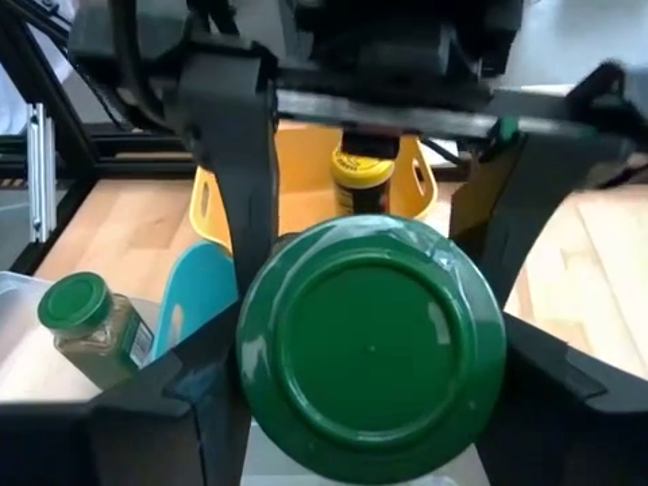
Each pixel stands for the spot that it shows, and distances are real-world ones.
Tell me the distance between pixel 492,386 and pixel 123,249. 0.465 metres.
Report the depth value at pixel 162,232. 0.478 metres.
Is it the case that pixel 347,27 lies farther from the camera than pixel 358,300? Yep.
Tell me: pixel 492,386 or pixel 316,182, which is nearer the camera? Pixel 492,386.
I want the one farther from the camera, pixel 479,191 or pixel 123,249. Pixel 123,249.
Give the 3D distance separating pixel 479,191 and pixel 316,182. 0.351 metres.
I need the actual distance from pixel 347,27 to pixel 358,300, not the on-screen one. 0.084 metres.
